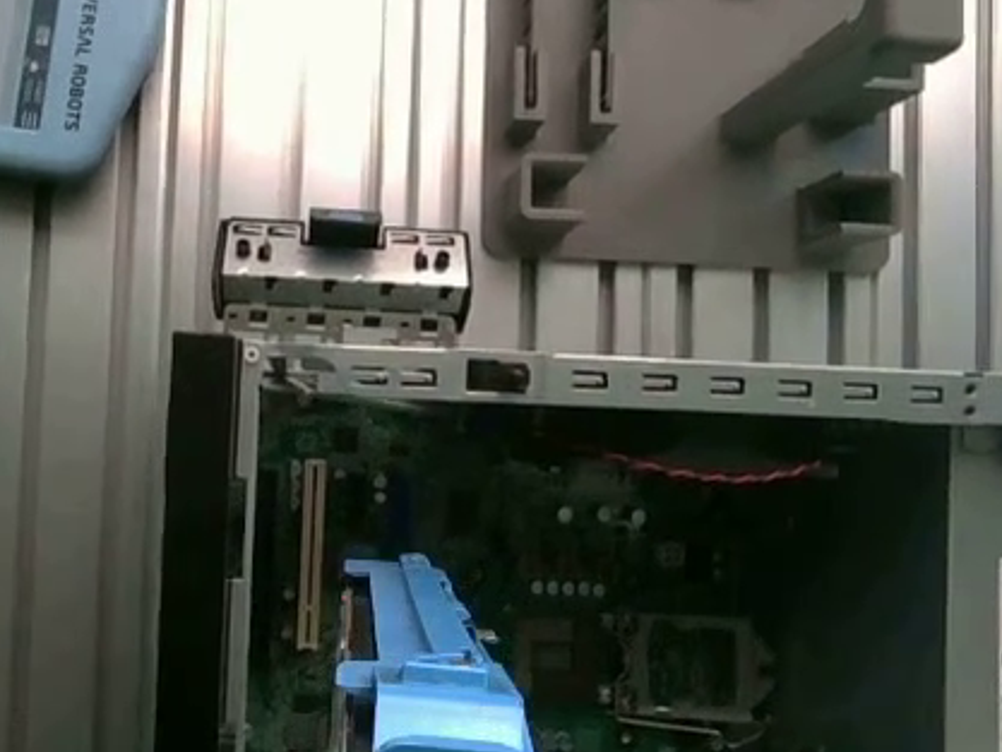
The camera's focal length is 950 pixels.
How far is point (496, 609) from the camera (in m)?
0.444
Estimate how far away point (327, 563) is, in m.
0.437
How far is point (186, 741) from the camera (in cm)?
28.3
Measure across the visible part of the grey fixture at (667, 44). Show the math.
Physical size ~ 20.5 cm
Edge pixels: (488, 40), (952, 52)
Size in pixels = sqrt((952 - 488)**2 + (52 - 40)**2) = 464 px
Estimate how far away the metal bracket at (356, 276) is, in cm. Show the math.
Physical size ~ 9.0 cm
Edge pixels: (215, 271), (472, 281)
Size in pixels = sqrt((472 - 215)**2 + (281 - 271)**2) = 257 px
Depth = focal length * physical size / size in pixels = 950 * 9.0 / 257 = 33.3 cm
